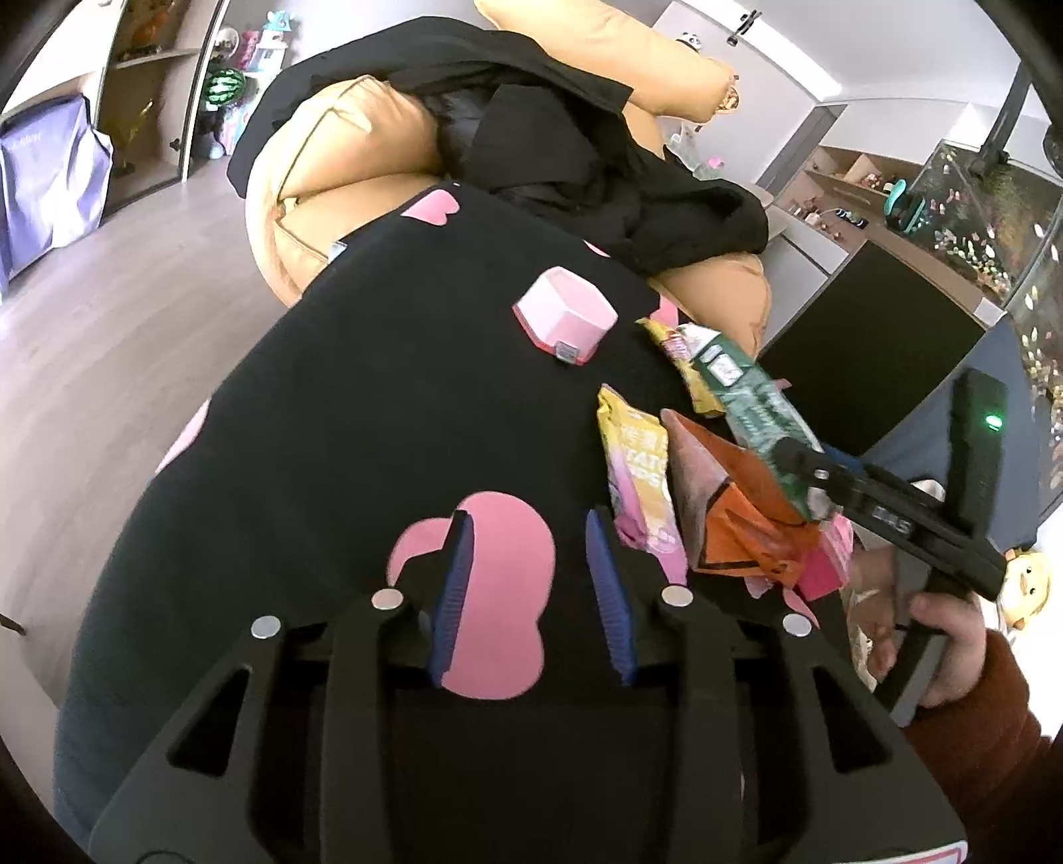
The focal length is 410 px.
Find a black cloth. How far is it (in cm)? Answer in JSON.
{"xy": [346, 427], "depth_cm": 15.5}
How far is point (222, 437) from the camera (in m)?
0.12
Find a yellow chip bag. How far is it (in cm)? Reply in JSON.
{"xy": [634, 459], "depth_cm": 21.8}
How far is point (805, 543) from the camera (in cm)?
23.6
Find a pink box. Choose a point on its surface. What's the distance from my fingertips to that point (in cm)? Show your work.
Where the fingertips would meet: pixel (526, 531), depth ≈ 13.1 cm
Pink box: pixel (565, 320), depth ≈ 25.2 cm
Ahead = object depth − fingertip depth = 25.2 − 13.1 = 12.1 cm
Right of the fingertips ≈ 2.5 cm
Down from the fingertips ≈ -10.1 cm
Distance = √(ahead² + right² + down²) = √(12.1² + 2.5² + (-10.1)²) = 16.0 cm
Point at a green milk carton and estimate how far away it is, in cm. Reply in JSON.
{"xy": [743, 391], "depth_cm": 24.3}
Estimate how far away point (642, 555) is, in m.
0.09
